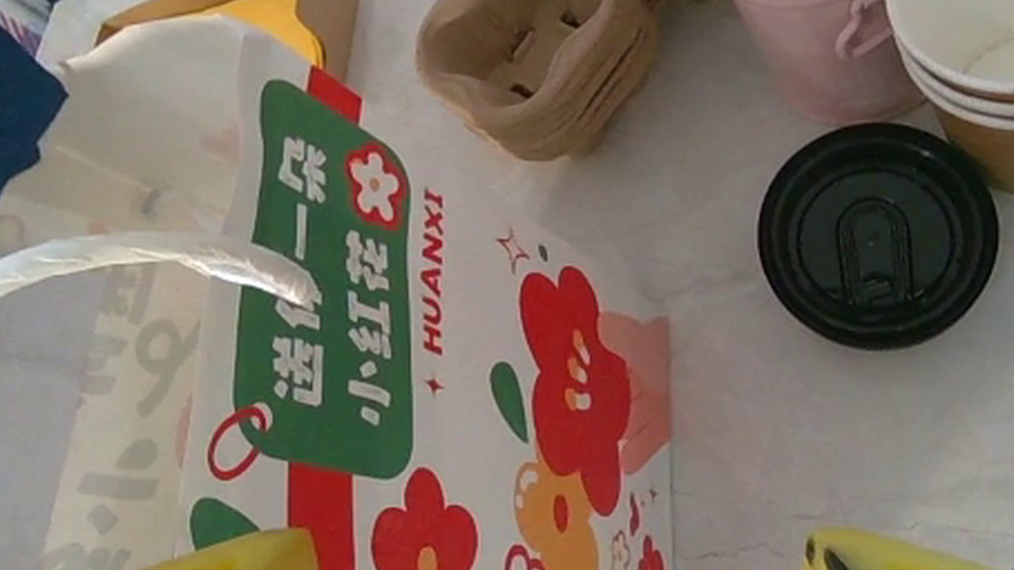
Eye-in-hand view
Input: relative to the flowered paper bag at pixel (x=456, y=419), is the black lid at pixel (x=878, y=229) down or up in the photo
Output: up
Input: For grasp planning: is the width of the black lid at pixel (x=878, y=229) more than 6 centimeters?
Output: yes
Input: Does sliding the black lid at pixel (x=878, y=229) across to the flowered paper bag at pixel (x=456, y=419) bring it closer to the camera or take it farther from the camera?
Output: closer
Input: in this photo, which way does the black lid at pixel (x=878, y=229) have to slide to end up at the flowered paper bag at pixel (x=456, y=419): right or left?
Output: left
